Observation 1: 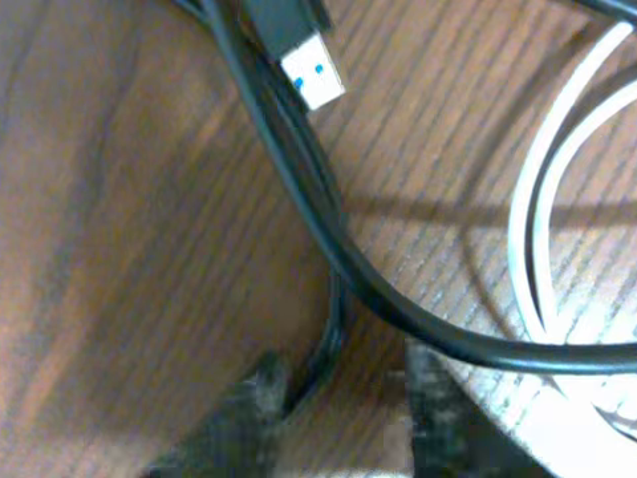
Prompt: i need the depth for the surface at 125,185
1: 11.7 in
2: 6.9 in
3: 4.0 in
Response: 3

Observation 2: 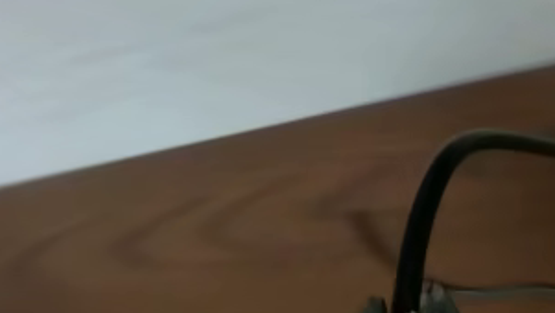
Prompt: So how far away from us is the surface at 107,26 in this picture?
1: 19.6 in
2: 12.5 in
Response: 1

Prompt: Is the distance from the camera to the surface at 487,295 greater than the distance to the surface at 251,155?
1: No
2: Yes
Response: 1

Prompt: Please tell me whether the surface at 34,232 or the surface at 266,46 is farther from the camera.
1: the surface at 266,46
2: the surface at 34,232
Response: 2

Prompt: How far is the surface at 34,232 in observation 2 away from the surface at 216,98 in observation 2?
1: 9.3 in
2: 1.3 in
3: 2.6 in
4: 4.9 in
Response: 1

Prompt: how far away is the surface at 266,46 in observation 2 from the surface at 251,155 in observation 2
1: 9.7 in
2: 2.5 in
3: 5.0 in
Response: 3

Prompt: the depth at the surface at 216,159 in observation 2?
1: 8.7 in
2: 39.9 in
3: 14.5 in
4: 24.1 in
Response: 4

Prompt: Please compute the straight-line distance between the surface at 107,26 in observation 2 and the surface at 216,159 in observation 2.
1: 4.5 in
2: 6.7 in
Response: 2

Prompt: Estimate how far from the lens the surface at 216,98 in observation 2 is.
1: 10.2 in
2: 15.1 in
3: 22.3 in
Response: 3

